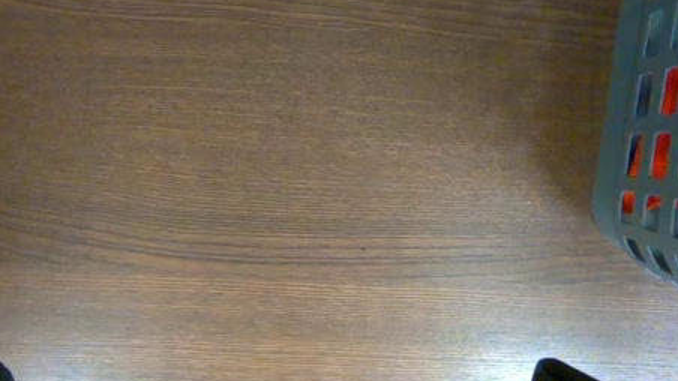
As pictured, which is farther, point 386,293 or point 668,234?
point 386,293

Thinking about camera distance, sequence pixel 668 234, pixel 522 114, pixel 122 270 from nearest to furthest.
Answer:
pixel 668 234, pixel 122 270, pixel 522 114

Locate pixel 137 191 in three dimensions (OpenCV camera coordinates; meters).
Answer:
(-0.139, 0.000, 0.325)

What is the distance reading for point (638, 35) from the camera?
0.342m

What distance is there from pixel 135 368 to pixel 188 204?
0.127 metres

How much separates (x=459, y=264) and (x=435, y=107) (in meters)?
0.114

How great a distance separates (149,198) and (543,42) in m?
0.293

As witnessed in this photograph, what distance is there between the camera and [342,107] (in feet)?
1.116

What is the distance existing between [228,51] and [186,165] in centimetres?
8.2

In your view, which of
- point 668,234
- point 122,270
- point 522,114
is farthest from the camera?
point 522,114

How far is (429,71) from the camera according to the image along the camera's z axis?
347 millimetres

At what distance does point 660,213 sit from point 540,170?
0.269 feet

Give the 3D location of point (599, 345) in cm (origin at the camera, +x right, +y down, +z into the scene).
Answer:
(19.7, 11.8, 38.3)

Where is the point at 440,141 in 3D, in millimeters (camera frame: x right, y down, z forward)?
(70, -34, 352)

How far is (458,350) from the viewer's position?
14.46 inches

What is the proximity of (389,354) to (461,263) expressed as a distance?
8.6 cm

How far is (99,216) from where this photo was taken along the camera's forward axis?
1.057 feet

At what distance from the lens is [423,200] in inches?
13.92

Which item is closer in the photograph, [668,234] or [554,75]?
[668,234]

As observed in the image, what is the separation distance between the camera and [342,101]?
1.115ft

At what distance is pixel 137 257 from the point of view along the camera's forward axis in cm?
32.8

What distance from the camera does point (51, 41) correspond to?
1.016 ft

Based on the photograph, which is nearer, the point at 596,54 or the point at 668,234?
the point at 668,234
